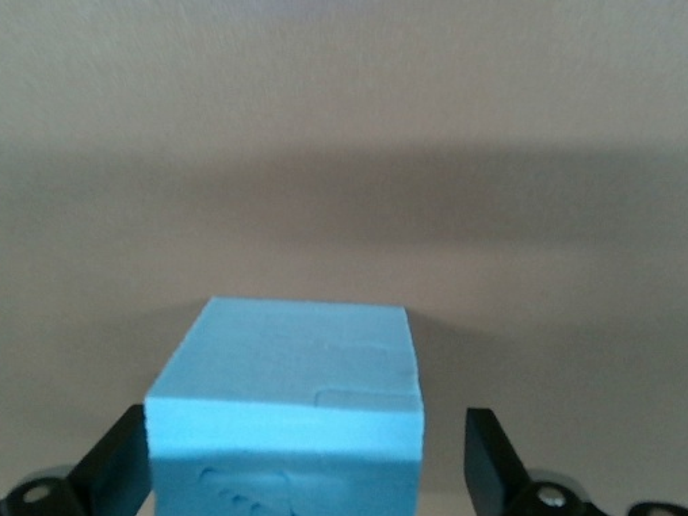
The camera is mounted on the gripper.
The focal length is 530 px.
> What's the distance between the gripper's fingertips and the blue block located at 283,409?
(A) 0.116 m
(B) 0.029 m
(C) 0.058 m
C
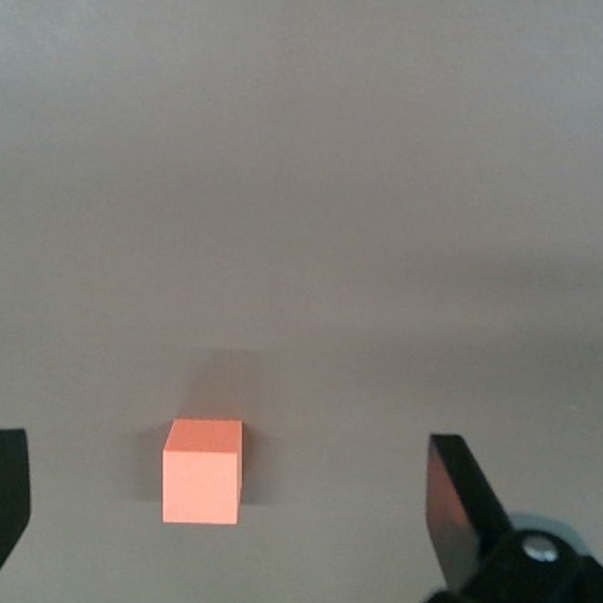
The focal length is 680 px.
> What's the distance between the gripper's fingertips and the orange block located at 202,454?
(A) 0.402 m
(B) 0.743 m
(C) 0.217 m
A
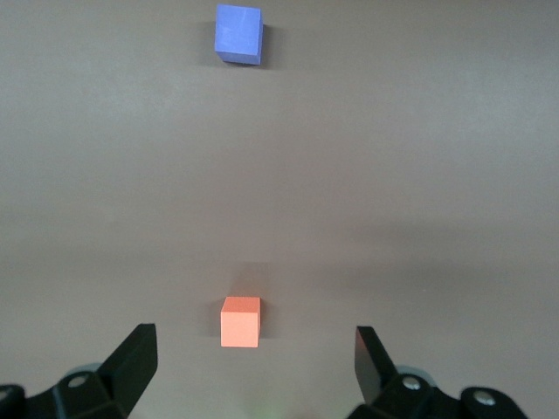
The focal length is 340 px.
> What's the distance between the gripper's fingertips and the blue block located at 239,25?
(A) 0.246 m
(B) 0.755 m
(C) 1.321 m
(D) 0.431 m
D
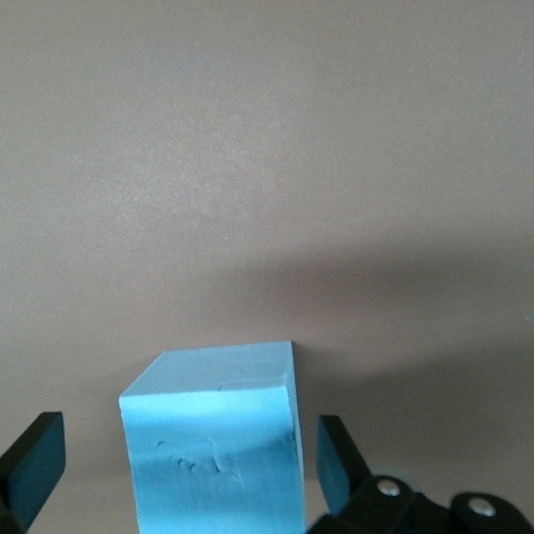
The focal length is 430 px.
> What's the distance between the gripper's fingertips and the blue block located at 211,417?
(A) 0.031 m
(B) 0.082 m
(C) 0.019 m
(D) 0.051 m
A
